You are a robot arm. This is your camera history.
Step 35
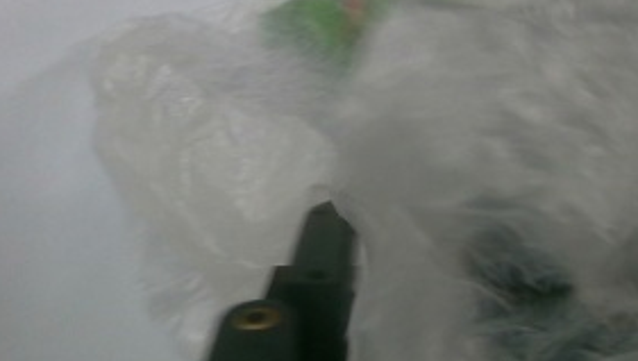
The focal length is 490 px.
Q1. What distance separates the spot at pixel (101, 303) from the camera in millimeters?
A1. 157 millimeters

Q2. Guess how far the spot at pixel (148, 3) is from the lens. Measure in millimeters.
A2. 223 millimeters

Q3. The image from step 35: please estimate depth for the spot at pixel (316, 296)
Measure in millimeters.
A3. 76 millimeters

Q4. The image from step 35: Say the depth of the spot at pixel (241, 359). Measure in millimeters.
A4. 62 millimeters

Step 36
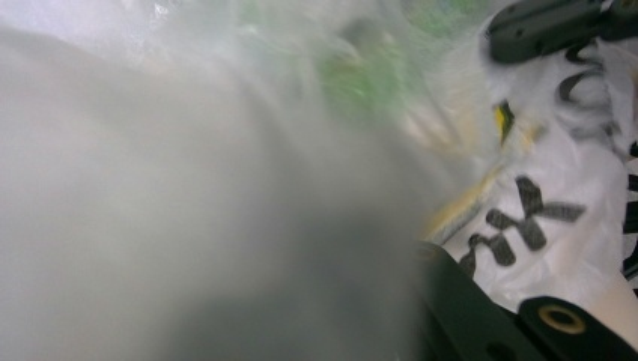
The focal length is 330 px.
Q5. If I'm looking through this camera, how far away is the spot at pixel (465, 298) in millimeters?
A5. 57 millimeters

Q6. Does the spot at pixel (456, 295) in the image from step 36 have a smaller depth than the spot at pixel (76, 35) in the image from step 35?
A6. yep

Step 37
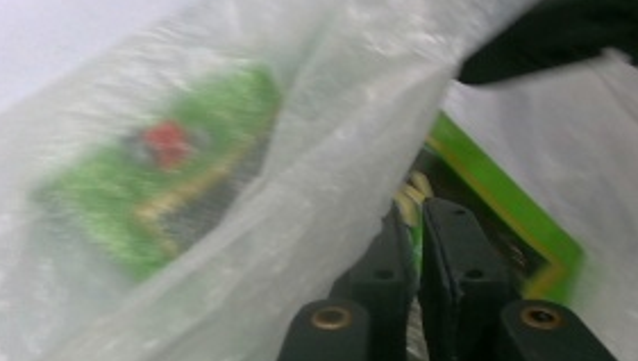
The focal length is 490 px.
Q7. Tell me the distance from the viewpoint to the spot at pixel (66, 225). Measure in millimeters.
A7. 136 millimeters

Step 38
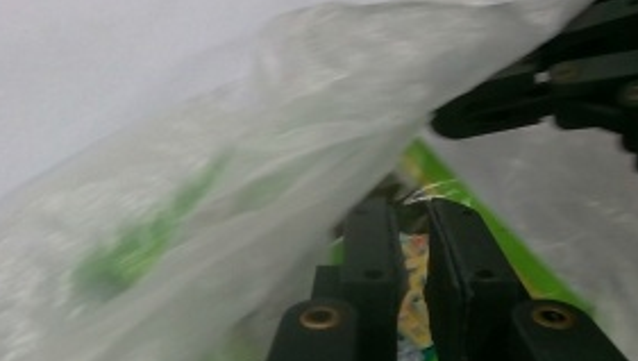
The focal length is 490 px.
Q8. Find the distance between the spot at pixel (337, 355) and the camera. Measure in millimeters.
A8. 60 millimeters

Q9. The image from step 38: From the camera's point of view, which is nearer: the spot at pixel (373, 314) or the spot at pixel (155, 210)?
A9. the spot at pixel (373, 314)

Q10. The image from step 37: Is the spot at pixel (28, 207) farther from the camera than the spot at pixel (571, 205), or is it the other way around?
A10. the spot at pixel (571, 205)

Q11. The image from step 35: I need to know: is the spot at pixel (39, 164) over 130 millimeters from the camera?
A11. yep

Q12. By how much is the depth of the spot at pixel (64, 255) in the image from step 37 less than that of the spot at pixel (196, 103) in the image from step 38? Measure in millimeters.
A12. 62 millimeters

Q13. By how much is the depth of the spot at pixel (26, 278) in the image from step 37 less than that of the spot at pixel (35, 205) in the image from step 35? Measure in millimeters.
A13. 51 millimeters

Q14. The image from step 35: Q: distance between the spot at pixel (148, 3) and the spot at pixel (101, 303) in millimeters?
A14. 132 millimeters

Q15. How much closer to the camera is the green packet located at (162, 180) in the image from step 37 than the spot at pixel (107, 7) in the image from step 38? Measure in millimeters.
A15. 46 millimeters

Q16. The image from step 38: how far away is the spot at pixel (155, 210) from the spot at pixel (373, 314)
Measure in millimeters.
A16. 77 millimeters

